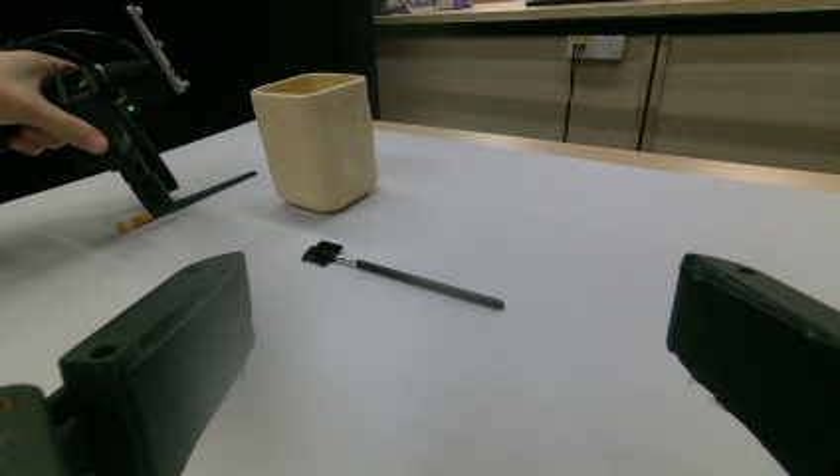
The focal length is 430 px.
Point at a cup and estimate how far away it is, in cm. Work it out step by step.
Location: (317, 139)
Opposite edges: (267, 153), (374, 133)
Apparent size = sqrt((374 - 267)**2 + (153 - 133)**2) = 109 px
Actual size ~ 9.8 cm
Distance = focal length * actual size / apparent size = 430 * 9.8 / 109 = 38.7 cm
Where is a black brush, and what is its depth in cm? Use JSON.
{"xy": [401, 274], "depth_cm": 30.3}
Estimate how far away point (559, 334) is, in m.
0.246
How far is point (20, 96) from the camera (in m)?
0.322
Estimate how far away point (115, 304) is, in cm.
30.5
